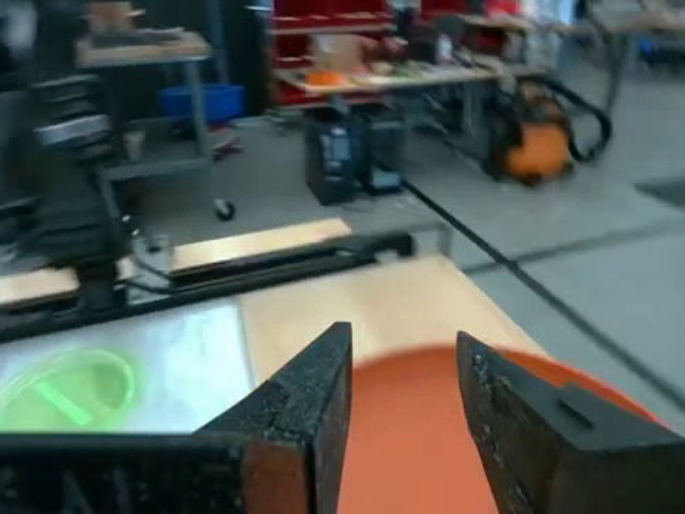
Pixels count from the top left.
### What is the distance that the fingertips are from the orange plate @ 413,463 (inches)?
Roughly 6.5 inches.

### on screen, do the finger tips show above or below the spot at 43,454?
Above.

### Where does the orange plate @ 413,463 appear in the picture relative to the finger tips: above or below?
Below.

